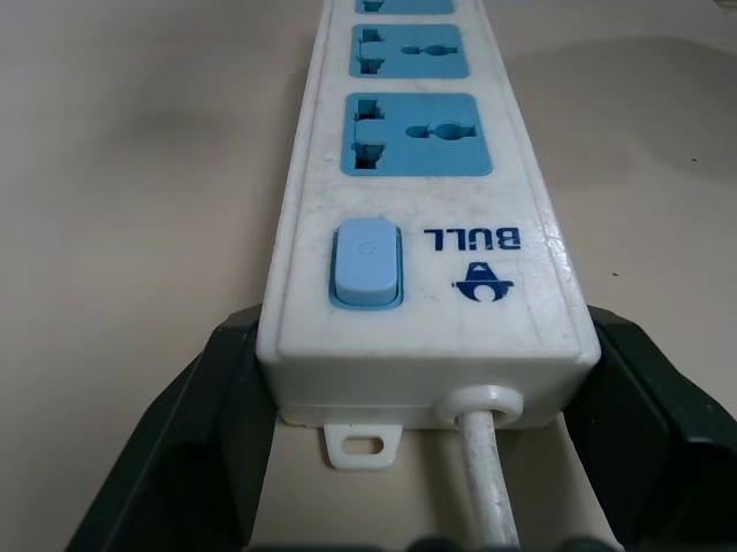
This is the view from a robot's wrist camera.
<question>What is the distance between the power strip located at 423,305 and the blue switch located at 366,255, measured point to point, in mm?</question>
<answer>Roughly 13 millimetres in a straight line.</answer>
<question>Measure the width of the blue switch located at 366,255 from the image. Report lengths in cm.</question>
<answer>Maybe 1.2 centimetres.</answer>
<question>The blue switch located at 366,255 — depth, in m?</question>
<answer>0.080 metres.</answer>
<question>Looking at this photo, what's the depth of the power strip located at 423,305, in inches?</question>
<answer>Estimated at 3.1 inches.</answer>
